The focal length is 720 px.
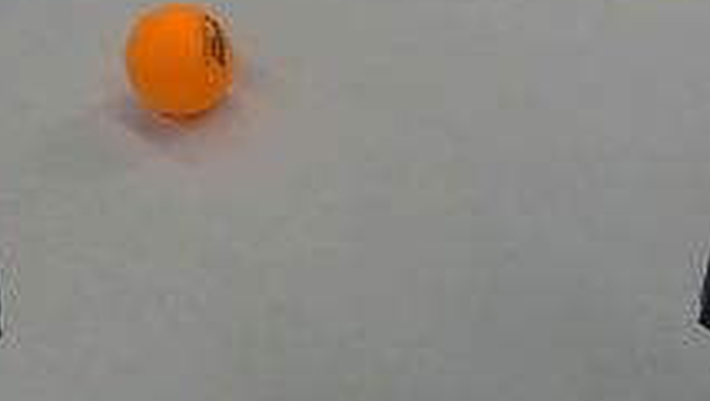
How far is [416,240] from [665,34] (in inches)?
6.65

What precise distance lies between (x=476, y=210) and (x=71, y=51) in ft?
0.599

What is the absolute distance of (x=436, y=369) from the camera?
0.203m

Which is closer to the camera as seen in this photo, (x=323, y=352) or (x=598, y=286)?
(x=323, y=352)

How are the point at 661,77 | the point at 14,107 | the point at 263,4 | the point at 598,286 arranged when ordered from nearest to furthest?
the point at 598,286, the point at 14,107, the point at 661,77, the point at 263,4

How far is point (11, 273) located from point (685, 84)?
262mm

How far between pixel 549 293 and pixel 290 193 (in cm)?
8.9

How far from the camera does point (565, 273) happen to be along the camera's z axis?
0.751 ft

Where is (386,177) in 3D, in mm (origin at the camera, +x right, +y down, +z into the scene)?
(10, -8, 255)

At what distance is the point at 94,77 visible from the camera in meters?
0.286

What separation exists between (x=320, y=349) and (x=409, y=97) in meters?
0.120

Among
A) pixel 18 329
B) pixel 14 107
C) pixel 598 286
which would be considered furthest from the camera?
pixel 14 107

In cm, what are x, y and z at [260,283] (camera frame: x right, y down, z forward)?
(-2.9, 2.5, 22.0)

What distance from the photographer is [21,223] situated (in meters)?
0.230

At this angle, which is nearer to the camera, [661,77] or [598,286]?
[598,286]

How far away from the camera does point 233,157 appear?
258 mm

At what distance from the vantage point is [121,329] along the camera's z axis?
0.205 metres

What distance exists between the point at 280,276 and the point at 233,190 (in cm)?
4.1

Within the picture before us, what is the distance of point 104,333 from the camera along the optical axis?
0.668ft

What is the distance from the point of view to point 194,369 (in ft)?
0.649

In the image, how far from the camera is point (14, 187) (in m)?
0.242

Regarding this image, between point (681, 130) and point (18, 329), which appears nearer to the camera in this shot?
point (18, 329)

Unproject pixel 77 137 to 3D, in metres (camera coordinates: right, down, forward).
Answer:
(-0.104, -0.024, 0.261)
